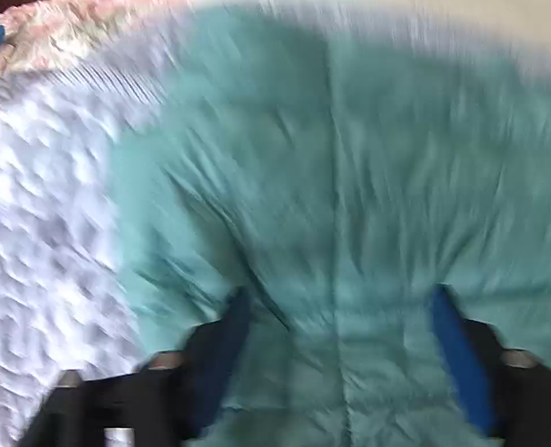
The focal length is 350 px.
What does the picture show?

A teal, puffy quilted garment lies on a pale quilted cover, with blue and black gripper fingers at the bottom of the view.

Distance of the spot at (73, 294) relative to the spot at (545, 203)? Answer in inches.

14 inches.

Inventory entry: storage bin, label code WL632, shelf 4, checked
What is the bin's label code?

The bin's label code is WL632.

The spot at (545, 203) is how far from the camera? Answer in inches.

9 inches.

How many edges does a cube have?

A cube has 12 edges.

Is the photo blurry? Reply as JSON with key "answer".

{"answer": "yes"}

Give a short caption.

Teal puffy garment on quilted cover

camera to the teal puffer jacket at (398, 183) distance pls
Answer in inches.

9 inches.

